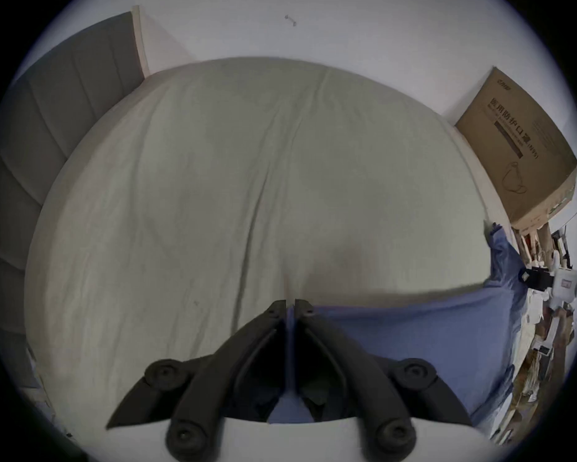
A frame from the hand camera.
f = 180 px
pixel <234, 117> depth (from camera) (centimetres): 23
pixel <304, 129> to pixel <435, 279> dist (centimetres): 27
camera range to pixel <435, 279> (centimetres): 16
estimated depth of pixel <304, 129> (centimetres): 23
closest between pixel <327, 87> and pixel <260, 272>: pixel <260, 272>
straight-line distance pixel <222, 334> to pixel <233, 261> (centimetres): 6
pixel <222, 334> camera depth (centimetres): 12
